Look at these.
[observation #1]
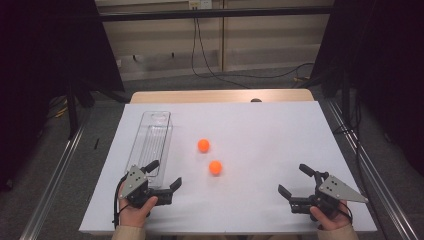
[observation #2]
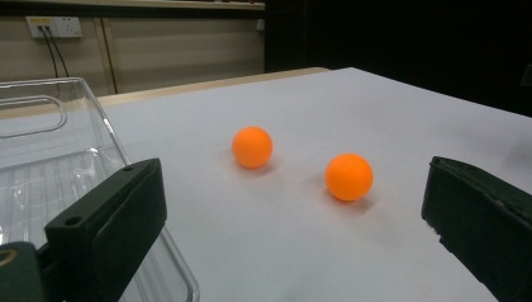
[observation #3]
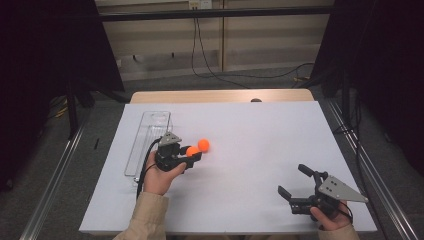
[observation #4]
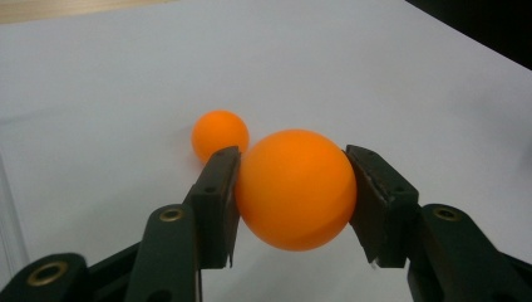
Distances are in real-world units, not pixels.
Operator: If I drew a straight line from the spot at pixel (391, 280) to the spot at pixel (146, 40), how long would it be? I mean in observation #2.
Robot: 60.2 inches.
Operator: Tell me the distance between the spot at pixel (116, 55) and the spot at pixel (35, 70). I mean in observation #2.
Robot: 13.1 inches.
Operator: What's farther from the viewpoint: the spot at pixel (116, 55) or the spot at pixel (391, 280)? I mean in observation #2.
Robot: The spot at pixel (116, 55).
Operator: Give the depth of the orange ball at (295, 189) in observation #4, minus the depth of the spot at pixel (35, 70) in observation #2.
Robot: -43.2 inches.
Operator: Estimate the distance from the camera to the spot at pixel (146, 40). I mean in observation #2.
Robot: 54.5 inches.
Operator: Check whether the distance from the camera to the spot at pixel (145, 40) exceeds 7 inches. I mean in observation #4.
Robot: Yes.
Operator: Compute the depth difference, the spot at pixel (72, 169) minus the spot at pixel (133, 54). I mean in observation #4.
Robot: -3.1 inches.
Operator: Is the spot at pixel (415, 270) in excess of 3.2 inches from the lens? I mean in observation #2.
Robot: Yes.
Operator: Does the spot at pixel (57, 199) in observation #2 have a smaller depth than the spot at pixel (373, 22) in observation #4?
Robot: Yes.
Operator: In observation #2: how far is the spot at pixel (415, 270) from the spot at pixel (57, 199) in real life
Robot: 10.6 inches.
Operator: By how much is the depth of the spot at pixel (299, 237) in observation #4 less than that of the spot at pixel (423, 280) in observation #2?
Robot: 4.0 inches.
